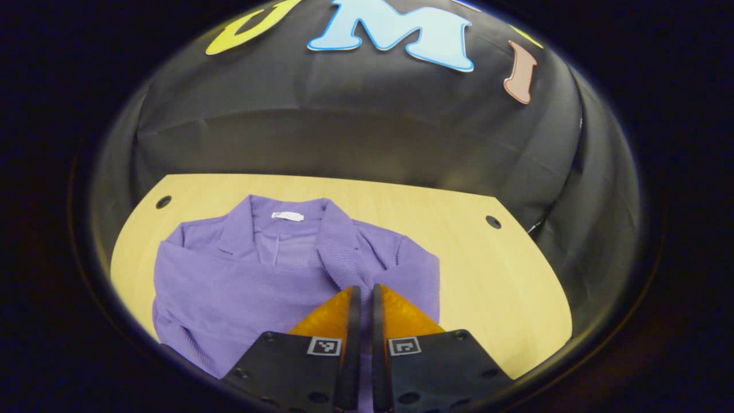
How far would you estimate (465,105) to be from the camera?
345mm

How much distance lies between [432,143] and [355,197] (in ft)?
0.837

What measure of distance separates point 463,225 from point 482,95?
399 millimetres

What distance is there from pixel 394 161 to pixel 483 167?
0.297m

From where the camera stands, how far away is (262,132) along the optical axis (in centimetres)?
37.0

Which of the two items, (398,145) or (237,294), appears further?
(398,145)

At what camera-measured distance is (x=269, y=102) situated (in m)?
0.323

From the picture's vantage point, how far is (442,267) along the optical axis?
28.0 centimetres

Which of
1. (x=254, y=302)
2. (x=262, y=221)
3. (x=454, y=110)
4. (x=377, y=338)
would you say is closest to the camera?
(x=377, y=338)

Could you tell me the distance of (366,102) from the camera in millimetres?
346

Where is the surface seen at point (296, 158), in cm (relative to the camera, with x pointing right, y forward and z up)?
(-17.9, 43.0, 15.1)

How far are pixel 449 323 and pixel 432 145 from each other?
44.4cm

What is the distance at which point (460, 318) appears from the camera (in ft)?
0.639

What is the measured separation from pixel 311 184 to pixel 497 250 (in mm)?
475

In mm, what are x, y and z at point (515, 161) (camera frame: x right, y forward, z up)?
(517, 460, 191)

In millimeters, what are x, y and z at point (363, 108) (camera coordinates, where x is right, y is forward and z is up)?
(-6, 354, 260)

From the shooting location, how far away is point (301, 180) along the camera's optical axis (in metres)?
0.441

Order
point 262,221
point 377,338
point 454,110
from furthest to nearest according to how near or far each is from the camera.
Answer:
point 454,110 → point 262,221 → point 377,338

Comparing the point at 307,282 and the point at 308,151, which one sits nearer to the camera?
the point at 307,282

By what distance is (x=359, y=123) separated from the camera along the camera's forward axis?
380 millimetres

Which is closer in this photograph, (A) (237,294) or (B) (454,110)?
(A) (237,294)

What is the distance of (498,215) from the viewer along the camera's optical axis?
45.8cm

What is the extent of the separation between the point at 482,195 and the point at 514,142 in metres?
0.250
